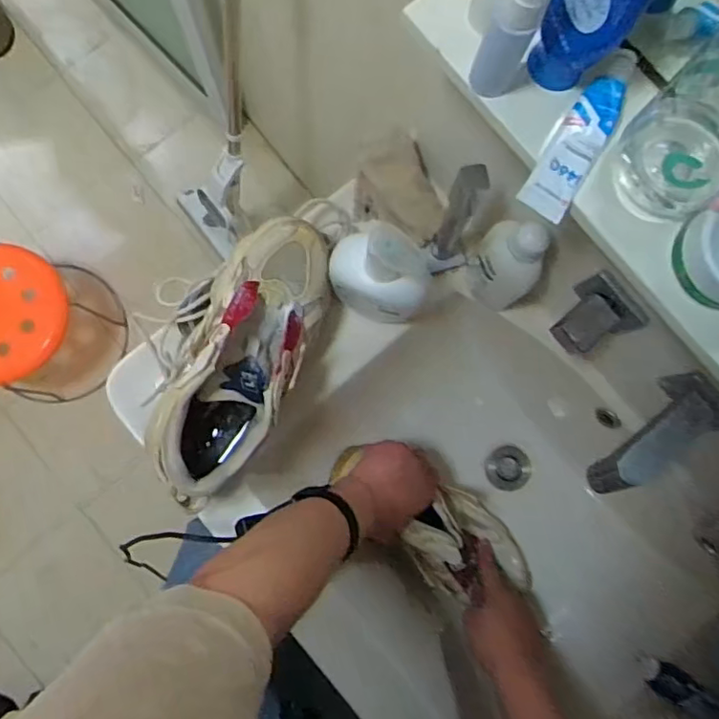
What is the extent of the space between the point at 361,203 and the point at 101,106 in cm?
110.7

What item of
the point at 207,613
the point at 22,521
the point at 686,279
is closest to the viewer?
the point at 207,613

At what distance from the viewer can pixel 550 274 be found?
1.993 feet

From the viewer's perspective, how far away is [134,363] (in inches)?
24.72

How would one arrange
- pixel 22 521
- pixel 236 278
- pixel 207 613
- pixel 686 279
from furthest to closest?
pixel 22 521, pixel 236 278, pixel 686 279, pixel 207 613

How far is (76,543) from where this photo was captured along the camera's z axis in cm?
133.6

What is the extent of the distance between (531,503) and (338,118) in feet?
2.18

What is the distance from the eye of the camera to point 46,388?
136.8cm

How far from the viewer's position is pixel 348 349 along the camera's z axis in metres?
0.65

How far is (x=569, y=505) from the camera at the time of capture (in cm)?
74.1

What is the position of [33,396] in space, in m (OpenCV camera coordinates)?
(-0.754, 0.085, 1.358)

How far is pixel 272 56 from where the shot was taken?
1111 millimetres

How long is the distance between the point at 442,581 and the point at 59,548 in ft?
3.32

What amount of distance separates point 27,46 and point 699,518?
1.73 m

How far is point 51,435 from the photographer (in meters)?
1.36

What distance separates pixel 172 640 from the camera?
0.920 feet

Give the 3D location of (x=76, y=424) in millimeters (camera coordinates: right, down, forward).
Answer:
(-662, 153, 1369)

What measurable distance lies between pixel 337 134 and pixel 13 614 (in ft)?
3.96

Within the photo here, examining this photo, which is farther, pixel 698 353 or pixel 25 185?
pixel 25 185

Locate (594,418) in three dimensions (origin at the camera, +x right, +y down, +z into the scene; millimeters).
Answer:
(276, 69, 691)

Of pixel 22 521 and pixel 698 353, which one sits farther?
pixel 22 521

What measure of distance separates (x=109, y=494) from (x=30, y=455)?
19.9cm

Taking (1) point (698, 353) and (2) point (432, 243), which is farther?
(2) point (432, 243)
